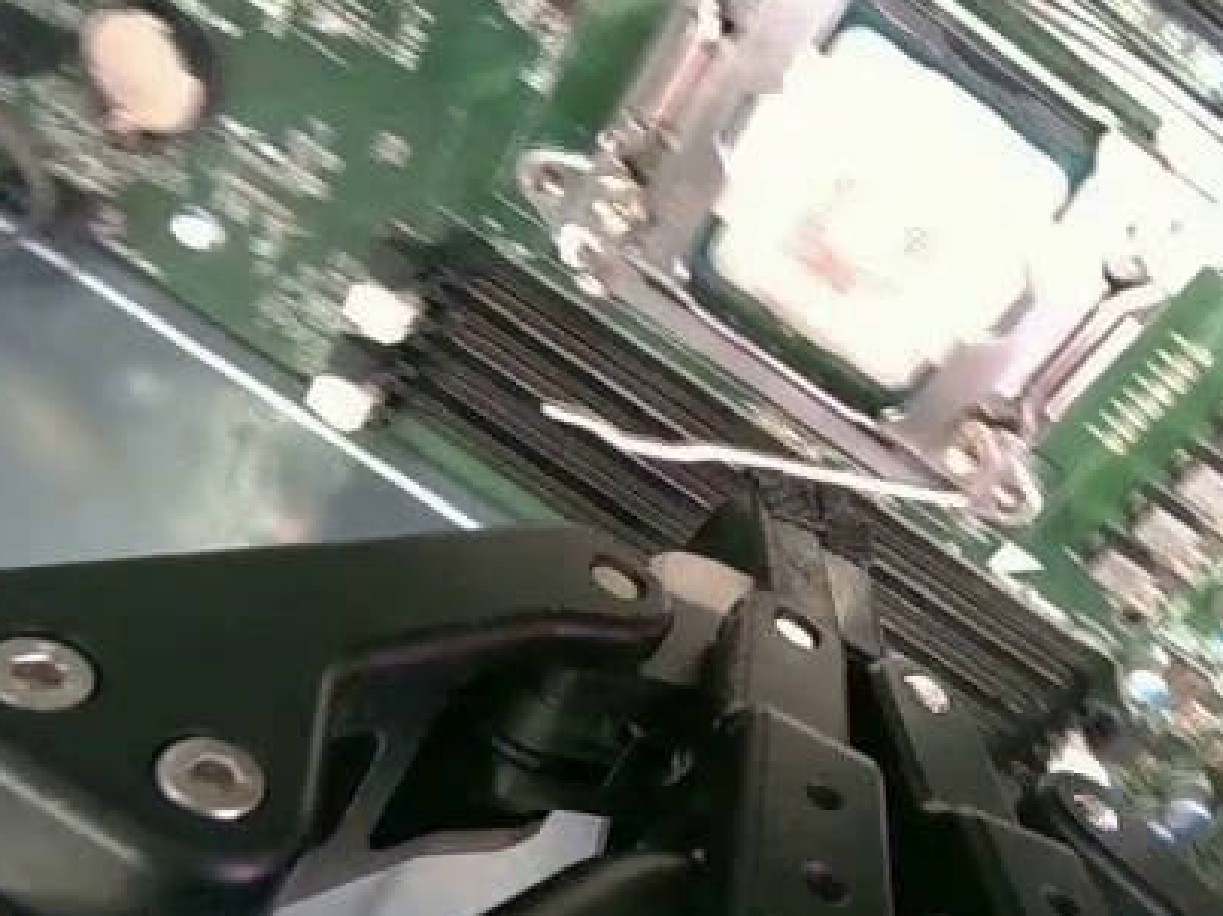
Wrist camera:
Tell me how wide the cpu is. (in millimetres) Digits only. Answer: 44
